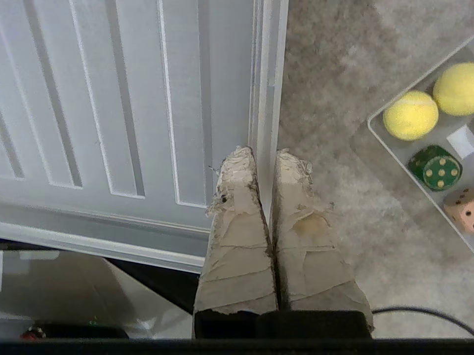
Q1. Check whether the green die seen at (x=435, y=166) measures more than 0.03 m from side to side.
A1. yes

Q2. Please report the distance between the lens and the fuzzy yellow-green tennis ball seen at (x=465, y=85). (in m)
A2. I'd say 0.383 m.

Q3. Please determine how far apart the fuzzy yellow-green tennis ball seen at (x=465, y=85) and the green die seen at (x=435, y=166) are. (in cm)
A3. That's roughly 10.6 cm.

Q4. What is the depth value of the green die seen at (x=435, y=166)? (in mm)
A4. Depth: 420 mm.

